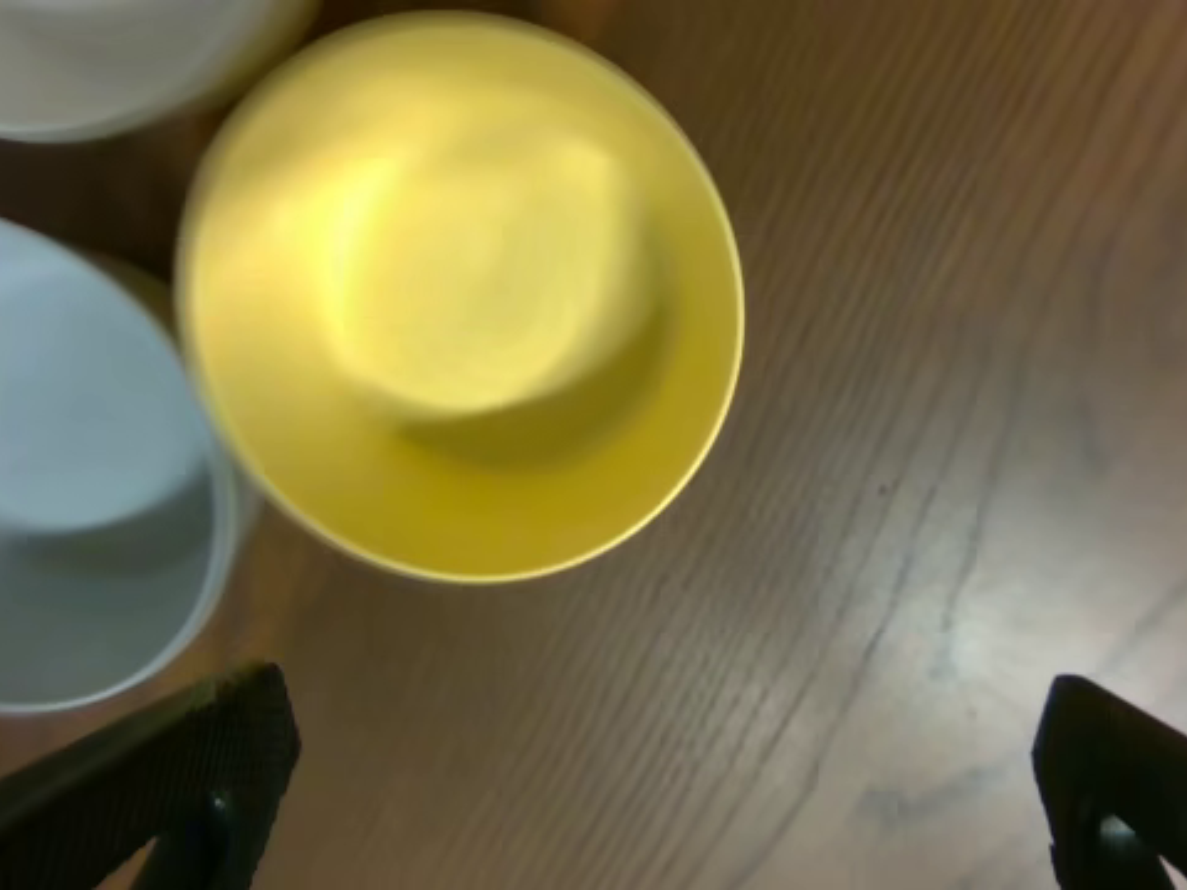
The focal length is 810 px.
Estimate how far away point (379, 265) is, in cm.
20.8
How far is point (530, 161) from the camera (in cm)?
20.2
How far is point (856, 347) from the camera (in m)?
0.216
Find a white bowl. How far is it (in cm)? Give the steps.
Position in the image: (58, 495)
Edges: (59, 245), (59, 708)
Size in pixels = 708 - 245 = 463 px
Actual size: about 11.6 cm
Distance from the camera = focal length * actual size / size in pixels = 810 * 11.6 / 463 = 20.3 cm
